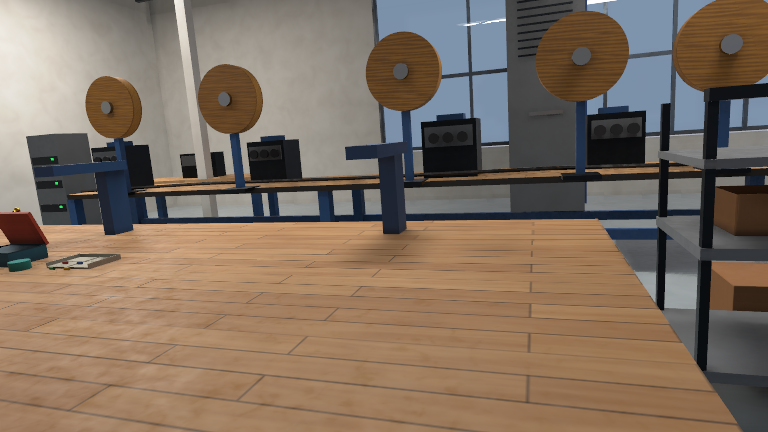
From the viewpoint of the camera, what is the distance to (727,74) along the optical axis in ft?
10.070

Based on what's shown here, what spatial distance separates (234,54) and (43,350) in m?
8.888

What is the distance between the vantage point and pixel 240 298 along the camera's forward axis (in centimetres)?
106.6

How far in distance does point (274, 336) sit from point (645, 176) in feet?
10.616

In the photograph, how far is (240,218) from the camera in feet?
17.805

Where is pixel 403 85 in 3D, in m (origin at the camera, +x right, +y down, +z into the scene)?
(0.154, -1.028, 3.680)

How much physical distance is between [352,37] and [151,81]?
13.881ft

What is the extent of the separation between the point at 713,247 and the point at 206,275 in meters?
1.589

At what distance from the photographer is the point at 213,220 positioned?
5.548 m

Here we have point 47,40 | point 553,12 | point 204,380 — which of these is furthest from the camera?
point 47,40

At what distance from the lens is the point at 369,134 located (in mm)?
8280

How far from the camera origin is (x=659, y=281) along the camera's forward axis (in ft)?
6.901

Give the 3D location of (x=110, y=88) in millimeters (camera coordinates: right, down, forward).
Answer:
(-2667, -1243, 4554)

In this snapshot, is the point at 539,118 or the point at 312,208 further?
the point at 312,208

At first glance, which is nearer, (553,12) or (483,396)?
(483,396)

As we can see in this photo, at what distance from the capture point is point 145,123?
9.065 metres

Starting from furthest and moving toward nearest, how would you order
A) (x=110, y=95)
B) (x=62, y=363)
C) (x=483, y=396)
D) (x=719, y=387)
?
(x=110, y=95)
(x=719, y=387)
(x=62, y=363)
(x=483, y=396)

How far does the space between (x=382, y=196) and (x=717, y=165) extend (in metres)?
1.075

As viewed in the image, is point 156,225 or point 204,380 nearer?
point 204,380

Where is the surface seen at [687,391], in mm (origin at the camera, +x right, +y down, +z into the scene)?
(379, 219, 583)

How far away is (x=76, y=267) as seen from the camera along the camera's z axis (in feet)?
4.801

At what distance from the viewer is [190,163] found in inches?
261.23

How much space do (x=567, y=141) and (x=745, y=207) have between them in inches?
145.29
